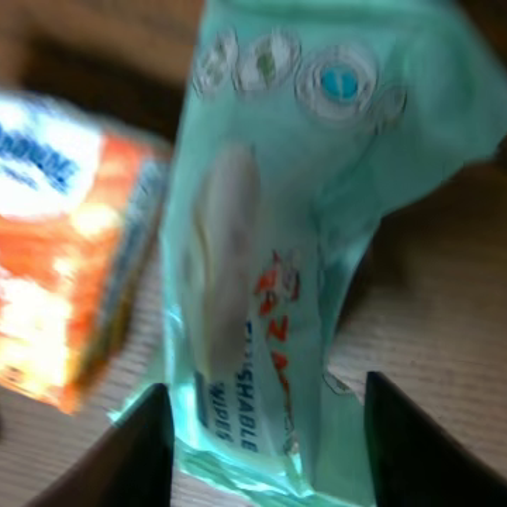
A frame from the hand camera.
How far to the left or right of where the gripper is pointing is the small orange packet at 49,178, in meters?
left: 0.046m
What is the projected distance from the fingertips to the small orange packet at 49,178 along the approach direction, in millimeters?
27mm
